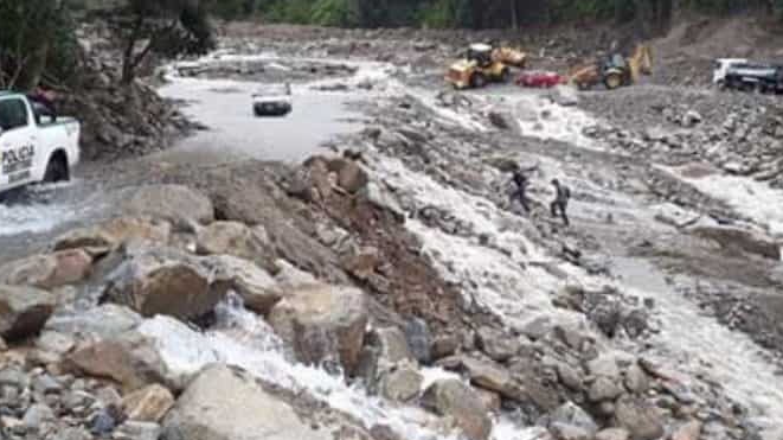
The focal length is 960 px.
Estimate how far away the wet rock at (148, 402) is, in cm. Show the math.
Edge pixels: (123, 401), (174, 401)
True span ~ 37.9 cm
Span in pixels = 174 - 123 = 51 px
Depth = focal length * true span / span in pixels = 960 * 37.9 / 51 = 713.4 cm
